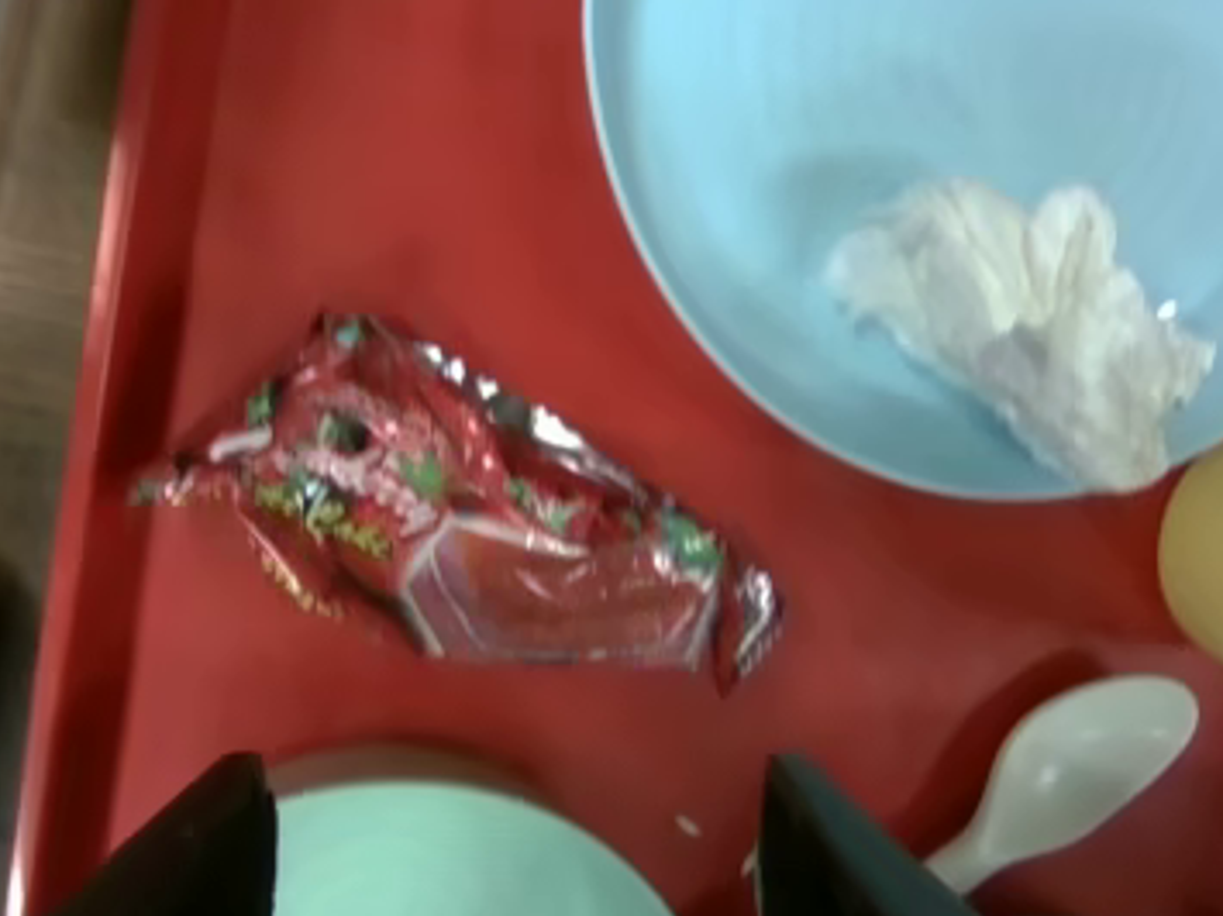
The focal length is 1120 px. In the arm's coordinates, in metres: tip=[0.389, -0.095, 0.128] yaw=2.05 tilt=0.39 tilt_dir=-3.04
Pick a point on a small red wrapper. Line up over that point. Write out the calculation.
Small red wrapper: at (449, 528)
Where the gripper would land: (426, 537)
Error right in the image ≈ 0.005 m
Error up in the image ≈ 0.002 m
Image right, in the arm's axes = (cos(yaw), sin(yaw)) = (cos(2.05), sin(2.05)) = (-0.461, 0.887)
Image up, in the arm's axes = (-sin(yaw), cos(yaw)) = (-0.887, -0.461)
Move = error right × image right + error up × image up = 0.005 × (-0.461, 0.887) + 0.002 × (-0.887, -0.461) = (-0.004, 0.004) m
Target = tip + move = (0.389, -0.095) + (-0.004, 0.004) = (0.385, -0.091) m
Length of the move = √((-0.004)² + 0.004²) = 0.006 m
Already lined up (within 0.02 m)? 0.006 < 0.02, so yes
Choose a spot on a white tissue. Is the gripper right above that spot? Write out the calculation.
White tissue: at (993, 287)
Where the gripper would land: (426, 537)
Error right in the image ≈ 0.103 m
Error up in the image ≈ 0.048 m
Image right, in the arm's axes = (cos(yaw), sin(yaw)) = (cos(2.05), sin(2.05)) = (-0.461, 0.887)
Image up, in the arm's axes = (-sin(yaw), cos(yaw)) = (-0.887, -0.461)
Move = error right × image right + error up × image up = 0.103 × (-0.461, 0.887) + 0.048 × (-0.887, -0.461) = (-0.090, 0.069) m
Target = tip + move = (0.389, -0.095) + (-0.090, 0.069) = (0.299, -0.026) m
Length of the move = √((-0.090)² + 0.069²) = 0.113 m
Lined up (within 0.02 m)? 0.113 ≥ 0.02, so no
